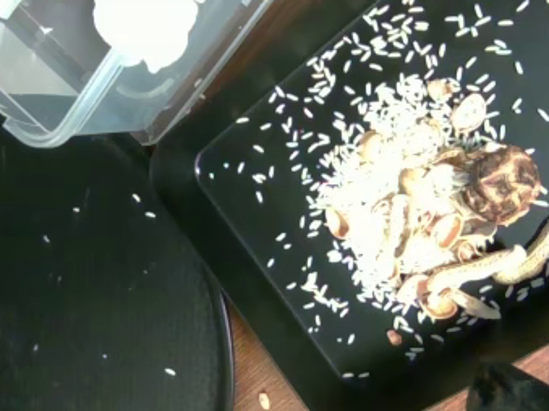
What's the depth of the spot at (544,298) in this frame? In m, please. 0.274 metres
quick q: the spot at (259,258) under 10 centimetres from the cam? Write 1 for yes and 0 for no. 0
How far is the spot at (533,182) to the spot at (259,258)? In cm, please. 14.6 centimetres
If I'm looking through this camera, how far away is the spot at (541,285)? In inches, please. 10.9 inches
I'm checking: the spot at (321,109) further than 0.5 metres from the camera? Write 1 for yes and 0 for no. 0
